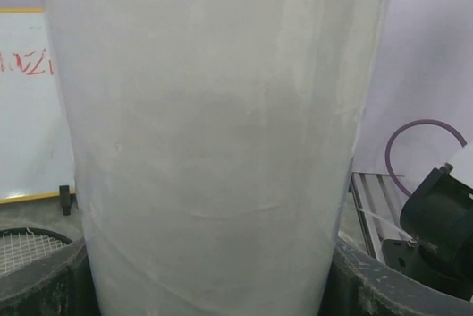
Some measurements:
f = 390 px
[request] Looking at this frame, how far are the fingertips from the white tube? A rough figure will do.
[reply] Roughly 0.10 m
